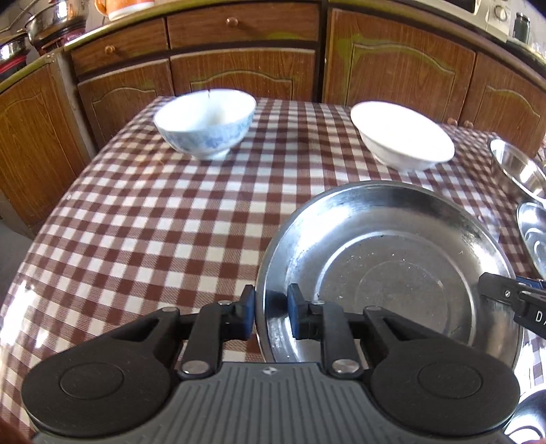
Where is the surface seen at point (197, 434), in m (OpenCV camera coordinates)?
(-0.015, 0.040, 0.037)

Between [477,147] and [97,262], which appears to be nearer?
[97,262]

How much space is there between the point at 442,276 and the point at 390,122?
0.843 feet

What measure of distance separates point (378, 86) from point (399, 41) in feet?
0.430

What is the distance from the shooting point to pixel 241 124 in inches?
10.41

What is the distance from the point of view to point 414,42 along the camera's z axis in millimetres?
385

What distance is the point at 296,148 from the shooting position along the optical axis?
32.9 cm

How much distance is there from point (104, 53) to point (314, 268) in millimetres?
799

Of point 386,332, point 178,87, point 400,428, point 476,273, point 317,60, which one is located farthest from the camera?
point 178,87

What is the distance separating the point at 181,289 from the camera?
0.202 m

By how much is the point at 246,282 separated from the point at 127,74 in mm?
697

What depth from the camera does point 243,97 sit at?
0.305 metres

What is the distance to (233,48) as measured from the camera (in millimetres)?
488

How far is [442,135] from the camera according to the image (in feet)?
0.945

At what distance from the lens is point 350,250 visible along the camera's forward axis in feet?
0.638

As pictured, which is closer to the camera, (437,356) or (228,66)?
(437,356)

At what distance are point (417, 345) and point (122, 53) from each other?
2.680 feet

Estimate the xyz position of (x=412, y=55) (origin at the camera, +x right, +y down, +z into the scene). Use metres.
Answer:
(0.322, -0.405, 0.411)

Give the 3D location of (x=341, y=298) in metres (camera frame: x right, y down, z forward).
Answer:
(0.049, 0.047, 0.172)

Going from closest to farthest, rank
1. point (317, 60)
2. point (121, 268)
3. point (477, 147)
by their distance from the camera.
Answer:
point (121, 268) → point (477, 147) → point (317, 60)

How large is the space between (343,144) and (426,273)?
23.0 cm

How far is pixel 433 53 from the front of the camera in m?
0.387

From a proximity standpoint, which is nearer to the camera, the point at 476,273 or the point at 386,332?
the point at 386,332
